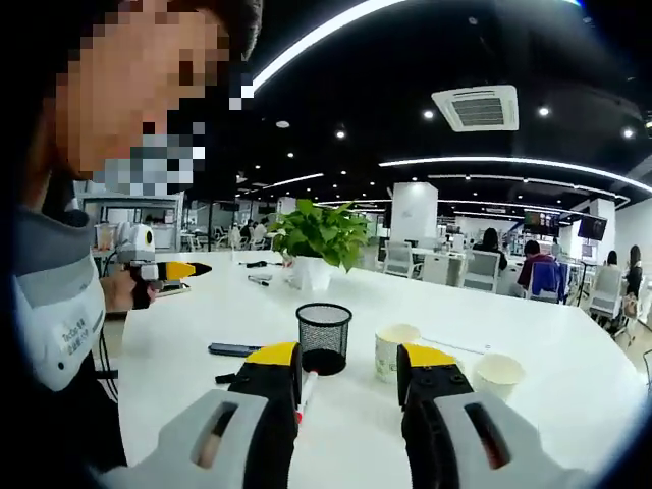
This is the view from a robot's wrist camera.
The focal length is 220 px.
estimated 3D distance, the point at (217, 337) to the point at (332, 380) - 20.9 cm.
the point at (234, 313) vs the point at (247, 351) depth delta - 12.3 cm.
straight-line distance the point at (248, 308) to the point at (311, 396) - 28.5 cm.
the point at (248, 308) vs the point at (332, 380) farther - The point at (248, 308).
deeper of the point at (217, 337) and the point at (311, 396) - The point at (217, 337).
